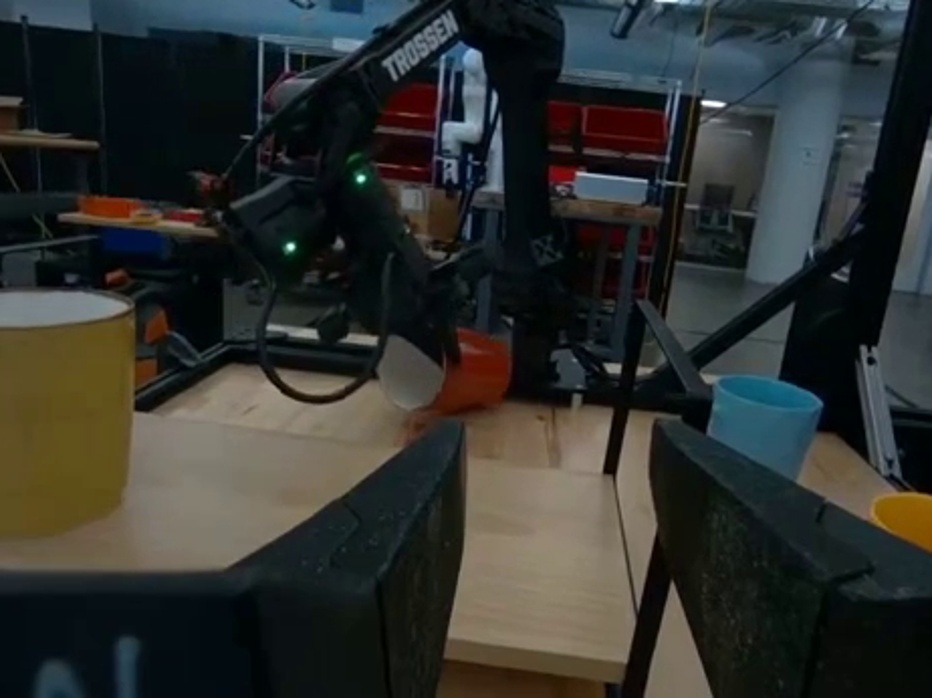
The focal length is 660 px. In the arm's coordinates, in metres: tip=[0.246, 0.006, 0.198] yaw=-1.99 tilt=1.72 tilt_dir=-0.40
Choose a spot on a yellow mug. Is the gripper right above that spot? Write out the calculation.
Yellow mug: pixel (25, 356)
Going straight down, the gripper lands: below the image
Error right in the image ~ -0.237 m
Error up in the image ~ 0.197 m
Image right, in the arm's axes = (cos(yaw), sin(yaw)) = (cos(-1.99), sin(-1.99)) = (-0.407, -0.913)
Image up, in the arm's axes = (-sin(yaw), cos(yaw)) = (0.913, -0.407)
Move = error right * image right + error up * image up = -0.237 * (-0.407, -0.913) + 0.197 * (0.913, -0.407) = (0.276, 0.136) m
New position = tip + move = (0.246, 0.006) + (0.276, 0.136) = (0.522, 0.142) m
Distance to move = sqrt(0.276**2 + 0.136**2) = 0.308 m
Lined up (within 0.02 m)? 0.308 >= 0.02, so no
